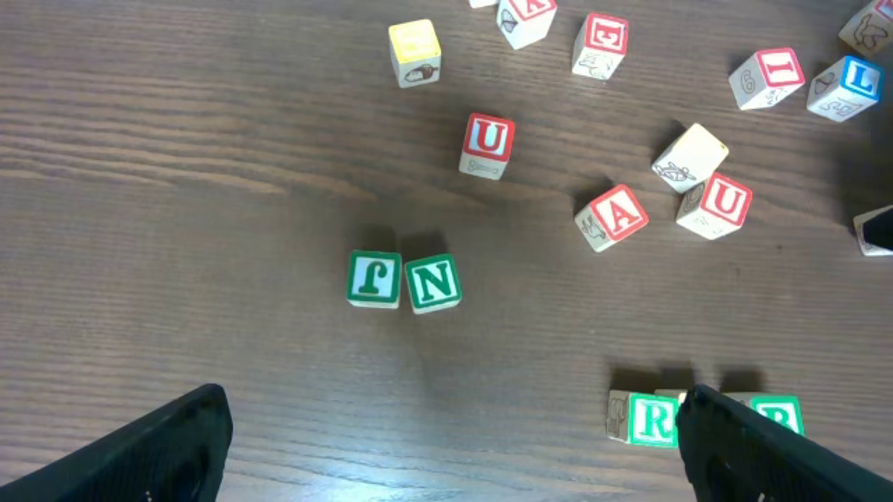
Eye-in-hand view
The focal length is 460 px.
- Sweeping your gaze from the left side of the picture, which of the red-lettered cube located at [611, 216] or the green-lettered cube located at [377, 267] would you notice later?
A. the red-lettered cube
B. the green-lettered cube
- A
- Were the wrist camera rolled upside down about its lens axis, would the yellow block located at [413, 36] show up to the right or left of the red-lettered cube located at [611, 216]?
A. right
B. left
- A
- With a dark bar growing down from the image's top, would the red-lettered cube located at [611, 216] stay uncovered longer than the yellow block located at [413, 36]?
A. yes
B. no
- A
